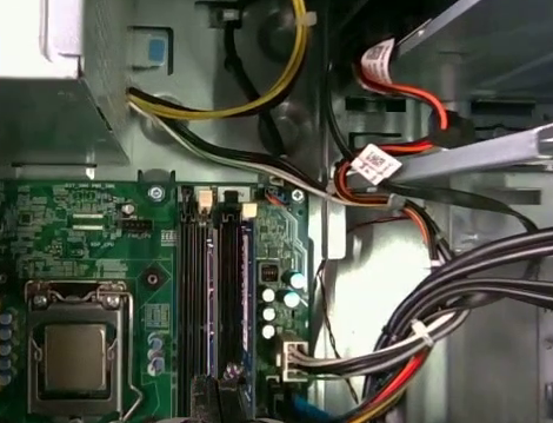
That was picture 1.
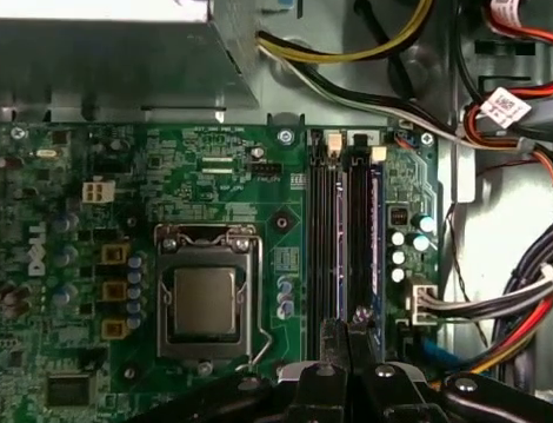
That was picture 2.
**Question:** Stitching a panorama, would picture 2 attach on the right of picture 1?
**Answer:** no

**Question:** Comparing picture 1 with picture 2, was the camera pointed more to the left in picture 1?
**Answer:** no

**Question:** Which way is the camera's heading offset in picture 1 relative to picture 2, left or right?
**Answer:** right

